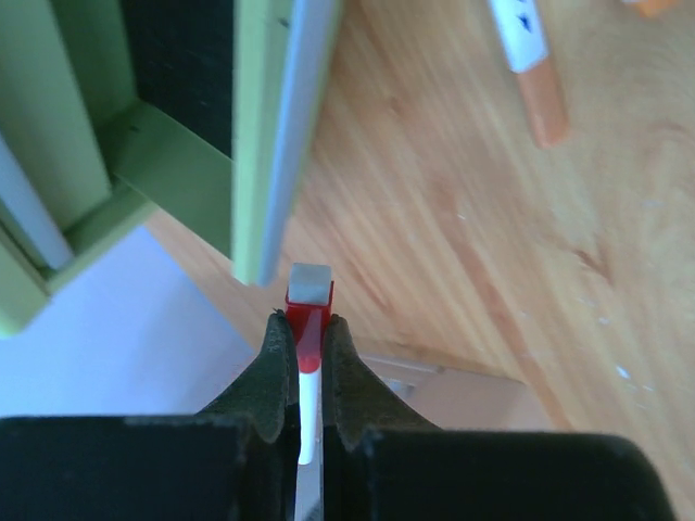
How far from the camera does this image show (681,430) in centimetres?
25.1

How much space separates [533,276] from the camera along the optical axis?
9.31 inches

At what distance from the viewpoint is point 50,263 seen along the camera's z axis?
23.2cm

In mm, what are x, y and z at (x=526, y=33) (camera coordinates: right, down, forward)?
(56, -72, 151)

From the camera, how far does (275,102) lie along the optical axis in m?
0.143

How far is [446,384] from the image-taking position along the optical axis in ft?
1.117

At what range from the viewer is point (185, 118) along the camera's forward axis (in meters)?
0.283

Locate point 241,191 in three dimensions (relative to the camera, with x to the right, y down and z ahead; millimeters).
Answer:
(-43, -28, 187)

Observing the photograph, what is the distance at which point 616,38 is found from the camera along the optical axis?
146mm

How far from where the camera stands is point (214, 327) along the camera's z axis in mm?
629

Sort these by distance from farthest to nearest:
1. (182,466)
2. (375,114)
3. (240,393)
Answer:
(375,114) → (240,393) → (182,466)

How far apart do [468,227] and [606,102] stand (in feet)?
0.295

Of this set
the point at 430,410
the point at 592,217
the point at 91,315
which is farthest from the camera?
the point at 91,315

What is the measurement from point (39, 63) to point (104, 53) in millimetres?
94

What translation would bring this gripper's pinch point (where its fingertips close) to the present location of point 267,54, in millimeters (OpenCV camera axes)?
(-11, -76, -21)

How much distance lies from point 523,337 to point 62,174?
0.854ft

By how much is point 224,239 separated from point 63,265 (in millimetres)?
87

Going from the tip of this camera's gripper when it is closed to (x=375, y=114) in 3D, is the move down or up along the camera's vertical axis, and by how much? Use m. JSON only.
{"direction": "up", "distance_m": 0.088}

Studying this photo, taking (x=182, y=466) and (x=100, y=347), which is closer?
(x=182, y=466)

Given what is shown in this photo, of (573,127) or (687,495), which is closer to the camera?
(573,127)

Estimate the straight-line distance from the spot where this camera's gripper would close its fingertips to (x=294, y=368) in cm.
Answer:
5.0

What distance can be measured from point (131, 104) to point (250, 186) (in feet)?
0.539

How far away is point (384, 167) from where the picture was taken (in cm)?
24.4

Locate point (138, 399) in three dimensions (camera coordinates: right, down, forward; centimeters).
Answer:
(-26.0, 17.4, 56.4)

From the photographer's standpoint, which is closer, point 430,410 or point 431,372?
point 430,410

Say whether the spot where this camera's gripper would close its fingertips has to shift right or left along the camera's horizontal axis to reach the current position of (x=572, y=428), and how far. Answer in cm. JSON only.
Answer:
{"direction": "right", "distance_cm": 2.7}
